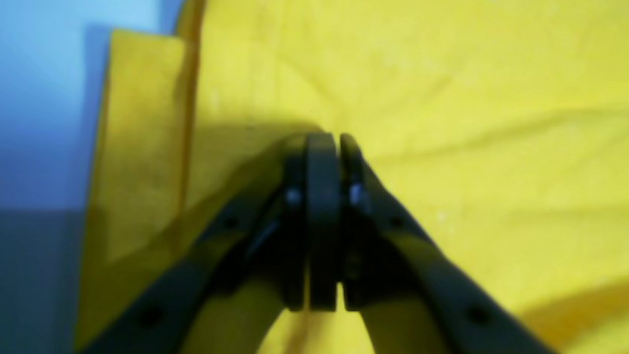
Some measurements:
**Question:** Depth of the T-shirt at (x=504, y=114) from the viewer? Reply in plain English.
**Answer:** The T-shirt at (x=504, y=114) appears at a camera distance of 14.2 cm.

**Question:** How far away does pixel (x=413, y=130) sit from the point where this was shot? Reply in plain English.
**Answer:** From the viewpoint of this photo, pixel (x=413, y=130) is 13.8 cm away.

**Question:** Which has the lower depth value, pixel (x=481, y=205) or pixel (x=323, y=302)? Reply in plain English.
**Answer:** Between pixel (x=323, y=302) and pixel (x=481, y=205), the nearer to the camera turns out to be pixel (x=323, y=302).

